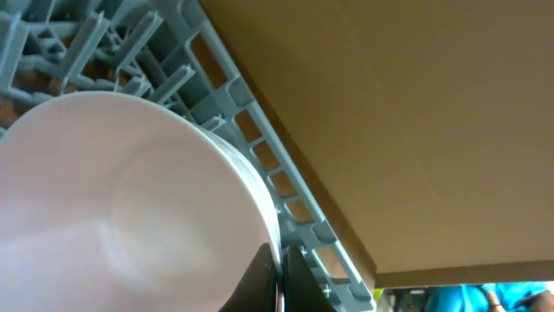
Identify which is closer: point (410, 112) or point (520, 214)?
point (410, 112)

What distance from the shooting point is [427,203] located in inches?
16.48

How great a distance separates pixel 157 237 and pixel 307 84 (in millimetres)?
287

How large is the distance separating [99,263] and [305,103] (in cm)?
31.1

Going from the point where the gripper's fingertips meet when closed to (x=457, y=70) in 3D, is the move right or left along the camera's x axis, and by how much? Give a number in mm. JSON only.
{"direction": "right", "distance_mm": 199}

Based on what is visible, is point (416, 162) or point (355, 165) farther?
point (355, 165)

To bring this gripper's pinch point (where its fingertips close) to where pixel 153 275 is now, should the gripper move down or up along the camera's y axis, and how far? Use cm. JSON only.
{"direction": "down", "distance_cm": 1.9}

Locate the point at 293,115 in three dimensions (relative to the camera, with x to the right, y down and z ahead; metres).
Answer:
(0.027, -0.055, 0.396)

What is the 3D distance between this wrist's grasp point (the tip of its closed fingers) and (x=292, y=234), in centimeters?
24.6

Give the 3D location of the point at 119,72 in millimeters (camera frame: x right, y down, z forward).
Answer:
(-151, -81, 273)

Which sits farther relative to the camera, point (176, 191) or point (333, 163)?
point (333, 163)

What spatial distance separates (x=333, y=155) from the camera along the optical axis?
1.377 ft

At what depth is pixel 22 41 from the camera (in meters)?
0.211

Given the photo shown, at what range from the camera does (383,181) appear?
41.9 cm

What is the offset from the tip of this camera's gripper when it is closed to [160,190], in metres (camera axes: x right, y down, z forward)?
(-0.049, -0.020, 0.026)

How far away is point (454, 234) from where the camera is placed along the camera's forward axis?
1.439ft

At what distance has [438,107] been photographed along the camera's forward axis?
1.088 ft

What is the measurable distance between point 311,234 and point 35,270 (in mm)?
265

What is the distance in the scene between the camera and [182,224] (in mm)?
125

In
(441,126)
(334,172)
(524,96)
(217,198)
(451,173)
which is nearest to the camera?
(217,198)

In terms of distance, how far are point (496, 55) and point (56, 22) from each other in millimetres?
408

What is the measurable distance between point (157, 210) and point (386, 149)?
33.7cm

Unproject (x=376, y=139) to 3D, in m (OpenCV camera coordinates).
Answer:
(0.139, -0.020, 0.384)

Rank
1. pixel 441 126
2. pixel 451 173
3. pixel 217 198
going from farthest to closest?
pixel 451 173, pixel 441 126, pixel 217 198

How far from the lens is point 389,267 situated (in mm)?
542

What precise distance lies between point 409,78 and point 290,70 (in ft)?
0.461

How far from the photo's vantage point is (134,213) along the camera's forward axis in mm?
121
